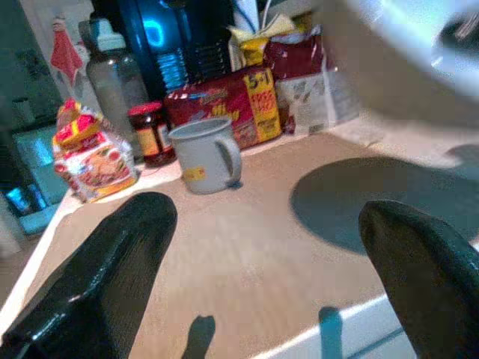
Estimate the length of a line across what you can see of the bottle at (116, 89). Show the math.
Actual span ≈ 8.2 cm
Edges: (97, 97), (141, 79)
Span in the image = √((141 - 97)² + (97 - 79)²) = 48 px
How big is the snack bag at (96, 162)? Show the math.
Actual span ≈ 13.5 cm
Edges: (57, 119), (121, 189)
Span in the image = √((121 - 57)² + (189 - 119)²) = 95 px
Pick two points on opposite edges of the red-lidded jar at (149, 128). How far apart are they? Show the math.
Actual span ≈ 10.6 cm
Edges: (143, 104), (160, 165)
Span in the image = √((160 - 143)² + (165 - 104)²) = 63 px
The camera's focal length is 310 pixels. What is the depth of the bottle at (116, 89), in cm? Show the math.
Depth = focal length × actual span / span in the image = 310 × 8.2 / 48 = 53.0 cm
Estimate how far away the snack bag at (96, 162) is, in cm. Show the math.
Depth = focal length × actual span / span in the image = 310 × 13.5 / 95 = 44.1 cm
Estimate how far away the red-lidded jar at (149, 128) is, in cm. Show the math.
Depth = focal length × actual span / span in the image = 310 × 10.6 / 63 = 52.2 cm
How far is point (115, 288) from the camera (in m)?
0.06
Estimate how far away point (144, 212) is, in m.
0.08
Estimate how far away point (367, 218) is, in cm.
10.1
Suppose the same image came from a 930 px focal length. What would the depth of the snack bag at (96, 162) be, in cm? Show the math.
Depth = focal length × actual span / span in the image = 930 × 13.5 / 95 = 132.2 cm
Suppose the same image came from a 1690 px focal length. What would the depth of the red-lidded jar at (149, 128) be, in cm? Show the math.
Depth = focal length × actual span / span in the image = 1690 × 10.6 / 63 = 284.3 cm
